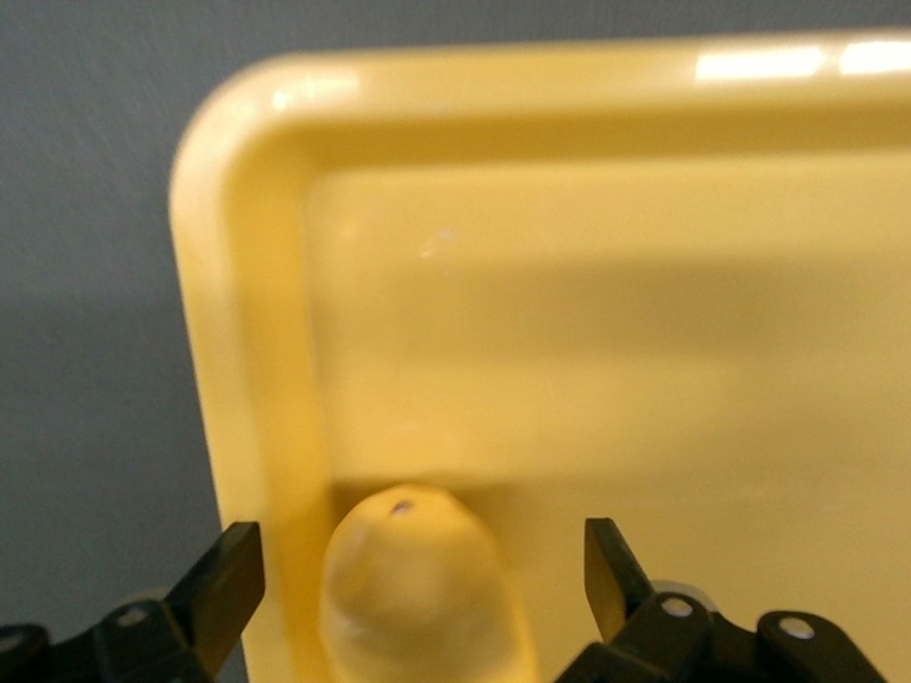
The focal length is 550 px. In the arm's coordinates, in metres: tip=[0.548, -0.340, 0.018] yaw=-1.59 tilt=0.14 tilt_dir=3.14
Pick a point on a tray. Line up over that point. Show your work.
Tray: pixel (561, 285)
Where the gripper would land: (425, 556)
Offset right in the image ≈ 0.043 m
Offset up in the image ≈ 0.078 m
Image right, in the arm's axes = (cos(yaw), sin(yaw)) = (cos(-1.59), sin(-1.59)) = (-0.019, -1.000)
Image up, in the arm's axes = (-sin(yaw), cos(yaw)) = (1.000, -0.019)
Move = offset right × image right + offset up × image up = 0.043 × (-0.019, -1.000) + 0.078 × (1.000, -0.019) = (0.077, -0.044) m
New position = tip + move = (0.548, -0.340) + (0.077, -0.044) = (0.625, -0.384) m
Length of the move = √(0.077² + (-0.044)²) = 0.089 m
Lined up already (within 0.02 m)? 0.089 ≥ 0.02, so no
